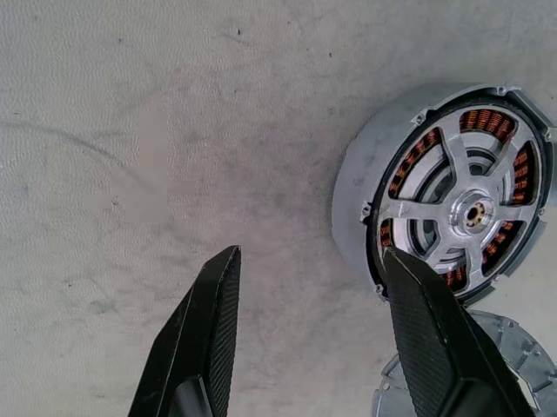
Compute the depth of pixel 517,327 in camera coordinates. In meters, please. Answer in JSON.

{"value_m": 0.13}

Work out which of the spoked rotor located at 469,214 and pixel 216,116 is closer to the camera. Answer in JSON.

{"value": "pixel 216,116"}

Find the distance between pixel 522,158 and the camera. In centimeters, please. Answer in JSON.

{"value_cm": 15}

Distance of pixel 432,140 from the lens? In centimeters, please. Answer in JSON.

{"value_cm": 13}

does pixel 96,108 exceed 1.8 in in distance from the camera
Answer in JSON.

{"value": true}

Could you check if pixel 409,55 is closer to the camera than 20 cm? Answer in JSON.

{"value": true}

